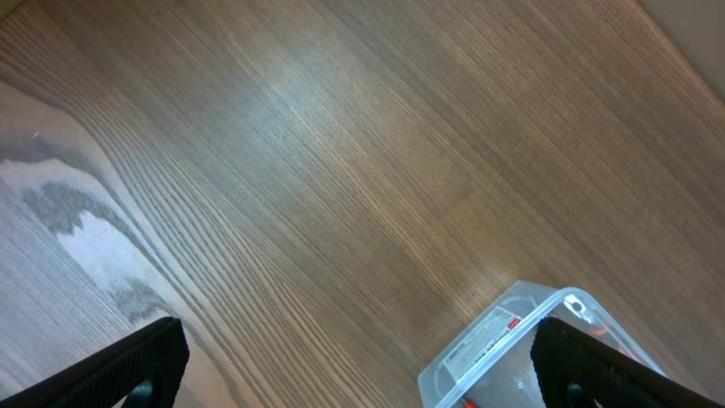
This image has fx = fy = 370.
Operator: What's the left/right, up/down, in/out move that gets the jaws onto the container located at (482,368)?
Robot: Right by 9.7 centimetres; down by 18.0 centimetres; forward by 14.0 centimetres.
